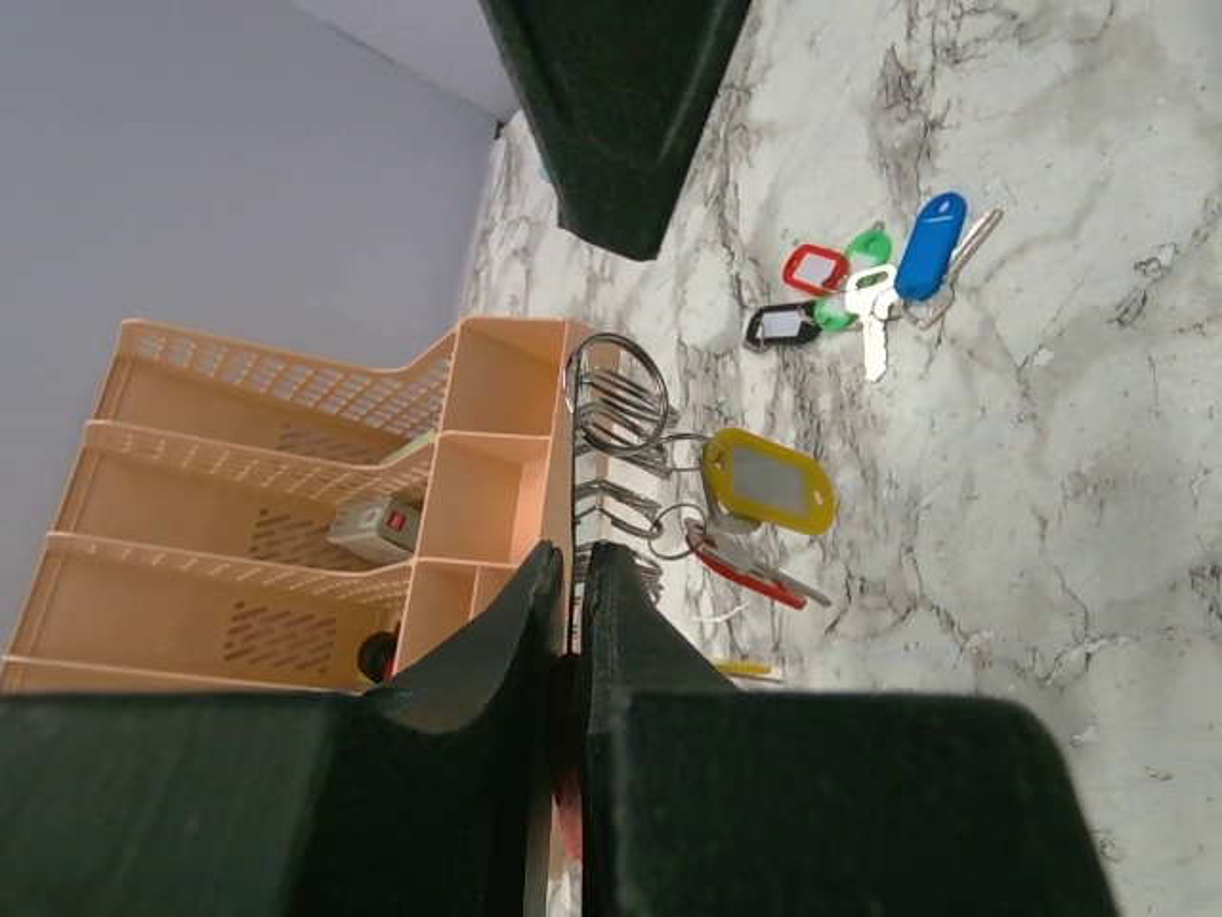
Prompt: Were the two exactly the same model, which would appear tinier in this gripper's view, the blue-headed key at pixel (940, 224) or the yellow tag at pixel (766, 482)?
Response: the blue-headed key

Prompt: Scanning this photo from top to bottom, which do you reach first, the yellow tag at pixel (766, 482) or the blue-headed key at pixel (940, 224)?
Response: the blue-headed key

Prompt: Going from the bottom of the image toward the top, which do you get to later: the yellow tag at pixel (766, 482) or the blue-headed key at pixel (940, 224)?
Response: the blue-headed key

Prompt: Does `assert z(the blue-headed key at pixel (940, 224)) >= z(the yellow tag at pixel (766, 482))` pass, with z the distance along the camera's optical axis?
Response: yes

